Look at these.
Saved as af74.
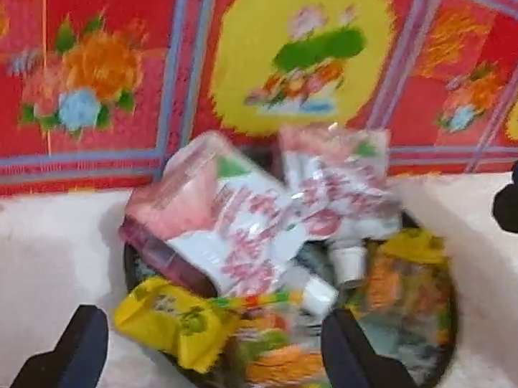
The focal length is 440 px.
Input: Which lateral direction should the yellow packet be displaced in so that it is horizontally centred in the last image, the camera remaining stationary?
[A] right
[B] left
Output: A
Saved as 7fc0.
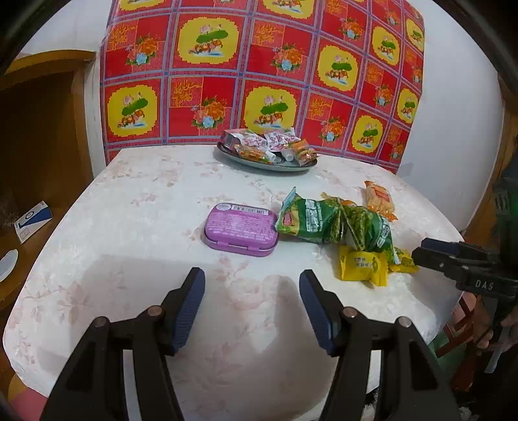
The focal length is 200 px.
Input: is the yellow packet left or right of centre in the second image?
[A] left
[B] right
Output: B
